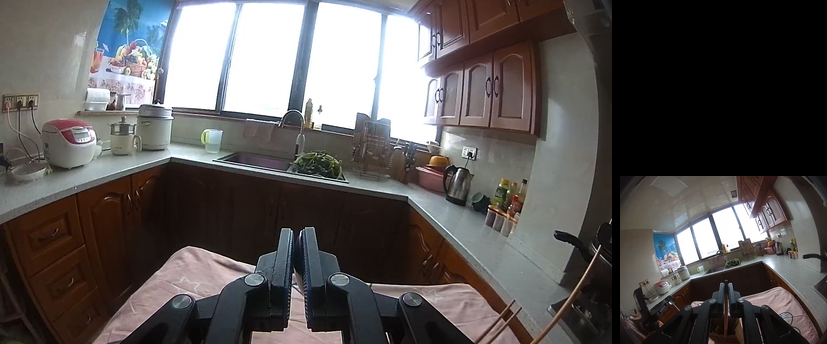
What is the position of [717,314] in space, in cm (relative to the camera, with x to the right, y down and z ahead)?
(-0.7, 4.9, 6.8)

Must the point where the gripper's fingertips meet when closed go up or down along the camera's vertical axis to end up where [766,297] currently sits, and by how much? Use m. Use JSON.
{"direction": "down", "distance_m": 0.194}

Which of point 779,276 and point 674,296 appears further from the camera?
point 674,296

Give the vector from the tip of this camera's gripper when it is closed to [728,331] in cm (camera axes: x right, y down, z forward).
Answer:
(1.2, 21.2, 9.0)

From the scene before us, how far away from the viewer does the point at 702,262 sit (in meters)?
2.057

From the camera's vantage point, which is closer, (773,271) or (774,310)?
(774,310)

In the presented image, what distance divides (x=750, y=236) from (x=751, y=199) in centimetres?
106.6

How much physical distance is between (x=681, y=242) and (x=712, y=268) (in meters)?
1.400

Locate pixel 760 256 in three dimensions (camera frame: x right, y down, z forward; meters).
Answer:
(0.741, -0.177, 1.571)

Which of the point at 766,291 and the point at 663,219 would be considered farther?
the point at 663,219

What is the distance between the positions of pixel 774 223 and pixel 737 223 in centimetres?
122.3

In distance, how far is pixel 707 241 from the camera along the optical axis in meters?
2.123

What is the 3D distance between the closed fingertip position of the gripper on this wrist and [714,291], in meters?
1.480

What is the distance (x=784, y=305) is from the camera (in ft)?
1.017

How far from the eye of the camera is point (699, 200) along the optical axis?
46.80 inches

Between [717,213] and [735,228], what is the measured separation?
2.250 ft

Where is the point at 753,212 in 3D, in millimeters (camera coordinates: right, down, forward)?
(553, -1022, 1263)

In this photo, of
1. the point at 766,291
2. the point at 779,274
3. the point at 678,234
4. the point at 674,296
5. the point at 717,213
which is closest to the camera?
the point at 766,291

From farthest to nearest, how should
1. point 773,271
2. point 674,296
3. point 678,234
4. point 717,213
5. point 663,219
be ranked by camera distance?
point 678,234 > point 717,213 > point 663,219 > point 674,296 > point 773,271

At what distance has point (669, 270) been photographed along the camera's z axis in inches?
64.59

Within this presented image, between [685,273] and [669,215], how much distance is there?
4.686 feet

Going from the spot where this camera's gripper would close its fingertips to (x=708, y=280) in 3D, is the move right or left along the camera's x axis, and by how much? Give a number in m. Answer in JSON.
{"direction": "left", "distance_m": 0.319}

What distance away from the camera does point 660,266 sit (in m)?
1.503

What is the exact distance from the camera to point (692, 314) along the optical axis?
6.2 centimetres

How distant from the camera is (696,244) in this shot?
2.175 meters

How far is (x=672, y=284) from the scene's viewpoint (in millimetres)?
1445

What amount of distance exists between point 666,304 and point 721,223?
2.158m
